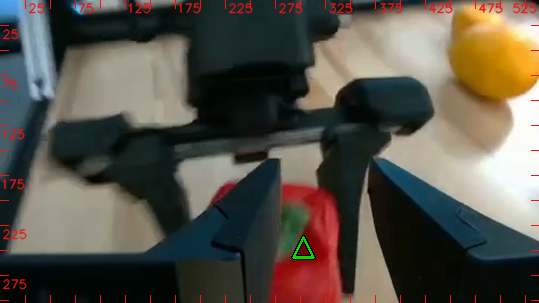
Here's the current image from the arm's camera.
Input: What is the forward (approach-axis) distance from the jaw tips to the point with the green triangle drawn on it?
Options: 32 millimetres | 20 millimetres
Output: 20 millimetres
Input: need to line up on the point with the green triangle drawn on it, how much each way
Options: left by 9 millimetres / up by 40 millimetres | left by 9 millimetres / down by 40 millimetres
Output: left by 9 millimetres / down by 40 millimetres
